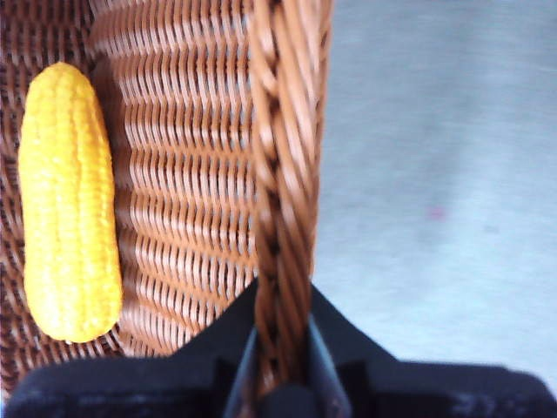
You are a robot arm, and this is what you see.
What's the z-distance of the brown wicker basket at <210, 86> from the camera? Give it in millimetres. Number only.
172
What distance separates the yellow veg at <72, 269> from the camera? Give it in millimetres. Number only.
197
Give the true size of the yellow veg at <72, 269> along its longest axis. Give it in millimetres. Number only.
144
